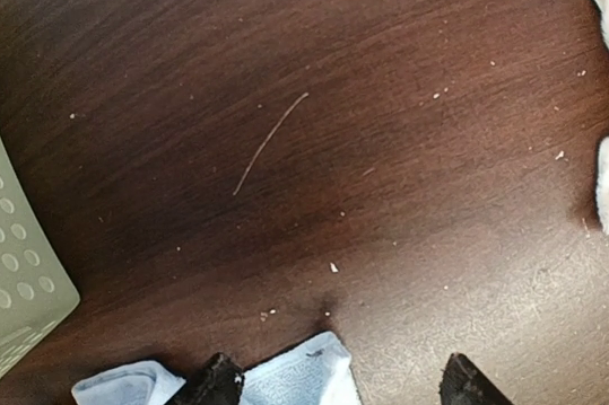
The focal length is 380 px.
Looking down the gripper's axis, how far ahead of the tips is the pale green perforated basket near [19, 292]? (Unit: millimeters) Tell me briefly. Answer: Approximately 26mm.
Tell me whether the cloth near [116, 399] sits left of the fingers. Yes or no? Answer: yes
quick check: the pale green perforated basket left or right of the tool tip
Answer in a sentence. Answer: The answer is left.
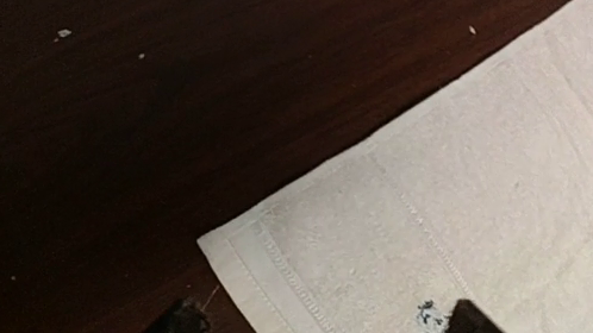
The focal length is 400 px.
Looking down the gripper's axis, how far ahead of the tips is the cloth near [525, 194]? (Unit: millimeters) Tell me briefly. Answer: Approximately 116mm.
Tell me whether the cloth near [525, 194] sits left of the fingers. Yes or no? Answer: no
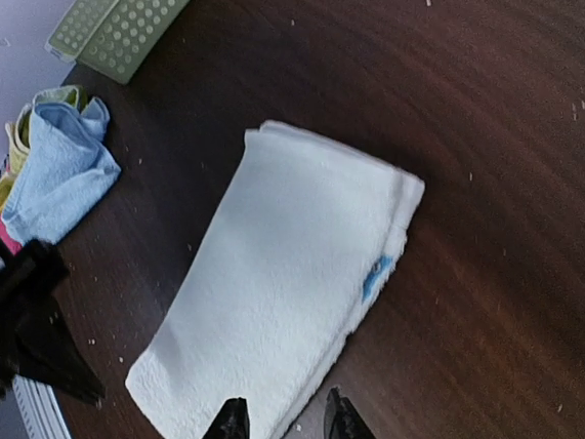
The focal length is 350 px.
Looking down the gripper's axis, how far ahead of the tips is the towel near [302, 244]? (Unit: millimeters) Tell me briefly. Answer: Approximately 132mm.
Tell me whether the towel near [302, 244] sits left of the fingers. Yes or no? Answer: no
